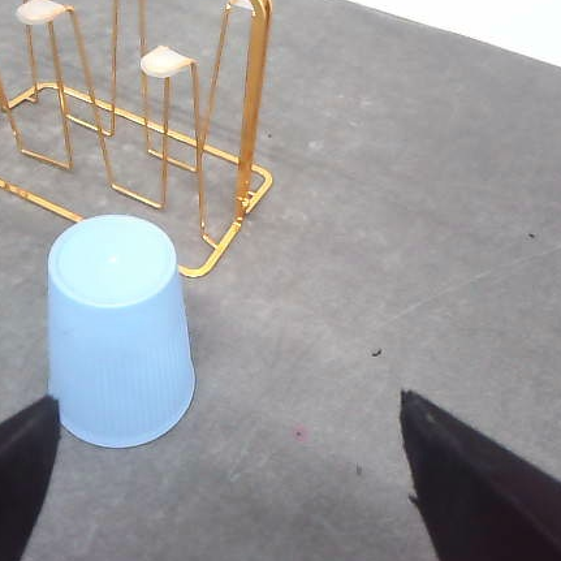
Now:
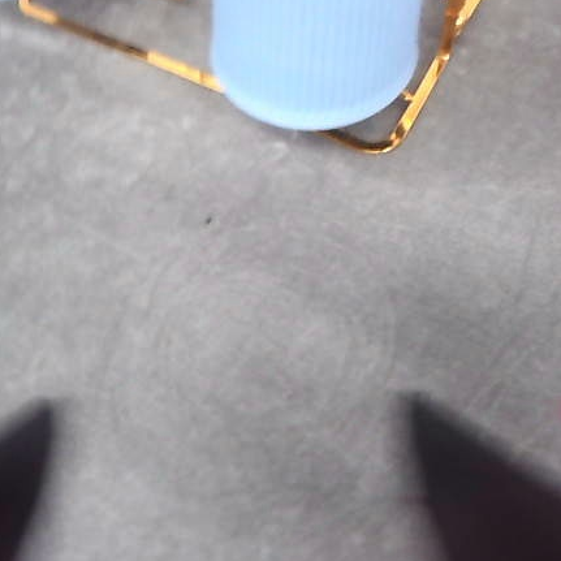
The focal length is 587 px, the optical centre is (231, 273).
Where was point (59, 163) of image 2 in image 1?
out of view
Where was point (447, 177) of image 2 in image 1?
[234, 294]
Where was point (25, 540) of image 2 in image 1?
on the gripper
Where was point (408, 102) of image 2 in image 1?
[214, 248]
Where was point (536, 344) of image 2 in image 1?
[281, 393]
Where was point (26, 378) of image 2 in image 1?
out of view
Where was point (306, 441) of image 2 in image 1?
[129, 454]
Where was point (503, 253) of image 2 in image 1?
[264, 340]
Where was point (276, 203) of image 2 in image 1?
hidden
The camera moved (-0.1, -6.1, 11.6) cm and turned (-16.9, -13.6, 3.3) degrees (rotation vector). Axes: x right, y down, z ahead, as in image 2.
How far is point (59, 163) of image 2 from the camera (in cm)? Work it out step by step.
Same point in image 1: out of view, so can't triangulate
Depth by eye ≈ 28.7 cm
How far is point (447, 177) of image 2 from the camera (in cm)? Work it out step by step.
Same point in image 1: (234, 294)
Lens distortion: small
Without the rotation = (234, 294) rotated by (16.9, 13.6, -3.3) degrees = (376, 110)
Parallax in x = 376 - 447 = -71 px
Pixels from centre = 376 - 231 = 145 px
Depth = (focal length · move right - pixels from centre · move ahead) / parallax = (587 · (-0.1) - 145 · 11.6) / (-71) = (-58.7 - 1682) / (-71) = -1740.7 / (-71) = 24.5 cm
